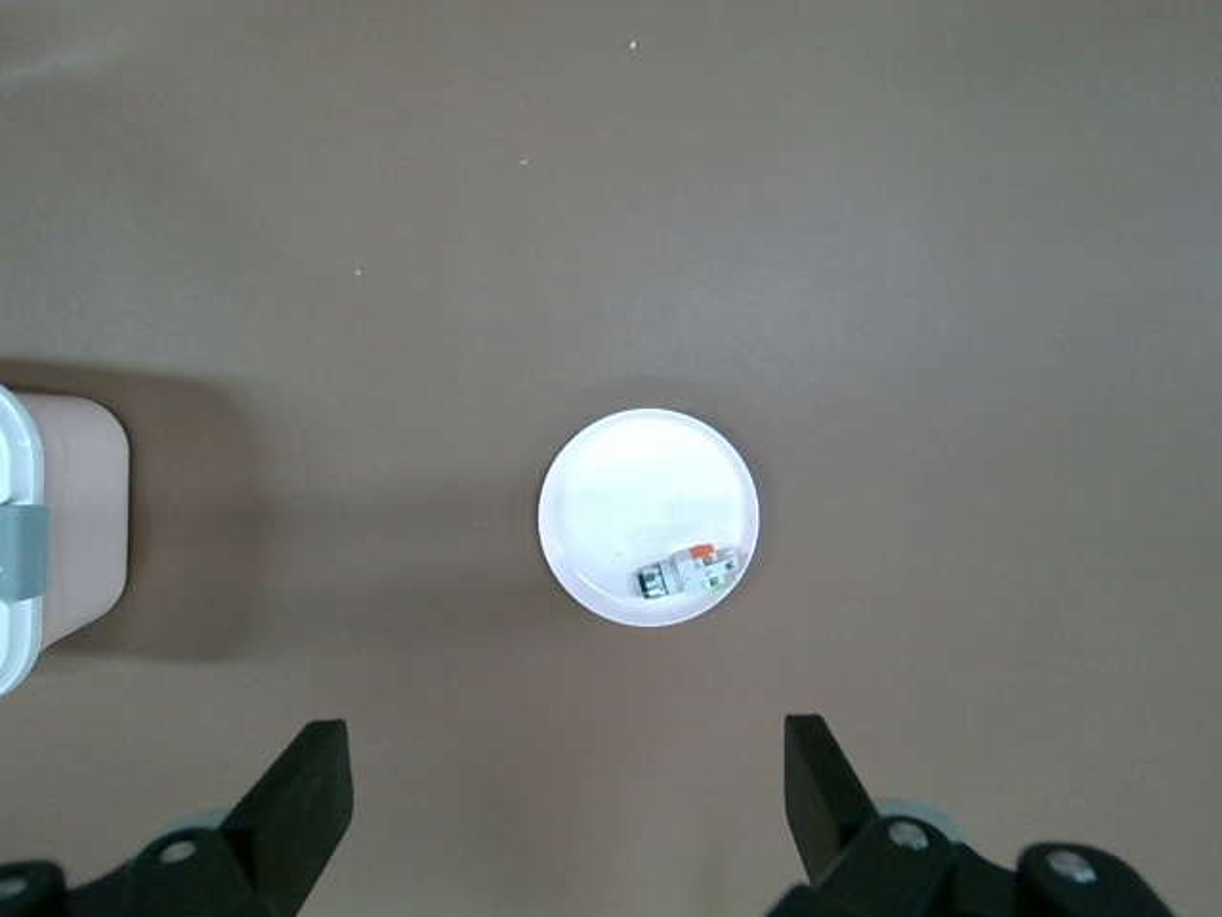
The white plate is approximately 18.3 centimeters in width.
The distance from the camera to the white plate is 62.9 centimeters.
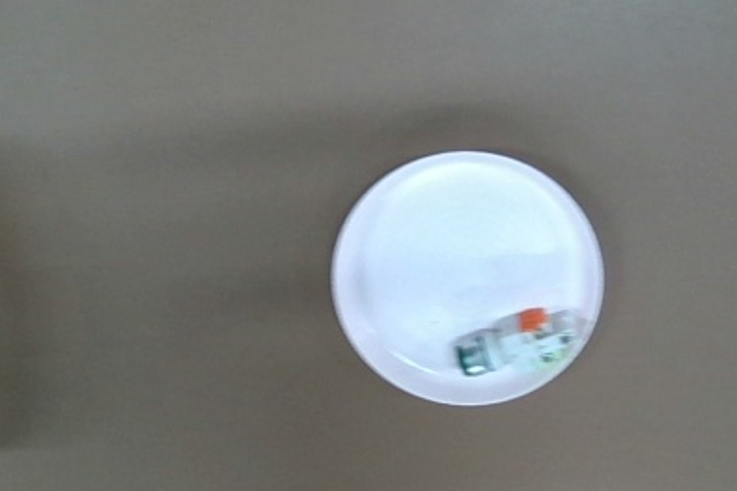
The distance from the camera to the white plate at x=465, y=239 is 50.4 centimeters.
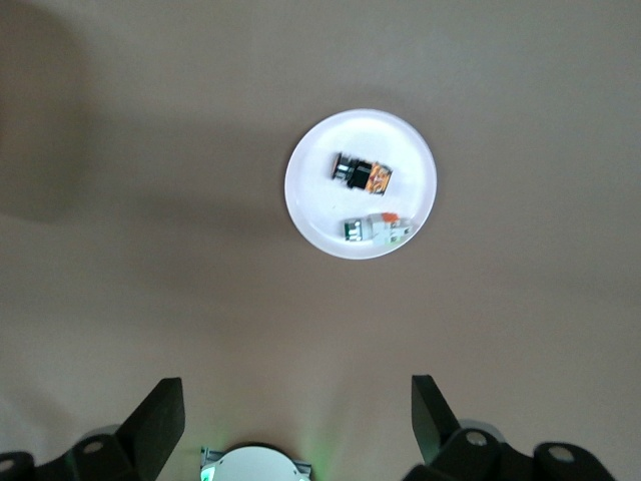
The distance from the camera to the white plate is 46.2 centimeters.
